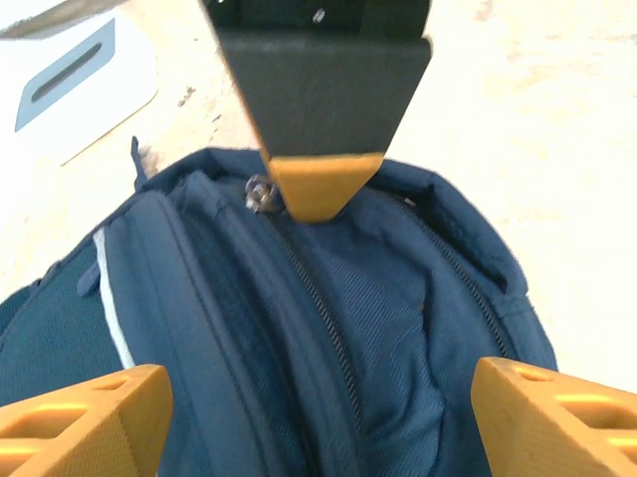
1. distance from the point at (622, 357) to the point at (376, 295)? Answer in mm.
131
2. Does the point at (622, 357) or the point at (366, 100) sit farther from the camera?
point at (622, 357)
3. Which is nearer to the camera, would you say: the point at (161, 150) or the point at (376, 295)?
point at (376, 295)
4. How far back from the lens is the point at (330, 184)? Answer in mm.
126
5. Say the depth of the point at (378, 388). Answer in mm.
128
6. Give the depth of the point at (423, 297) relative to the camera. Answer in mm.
143
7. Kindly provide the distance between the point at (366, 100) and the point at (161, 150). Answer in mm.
354
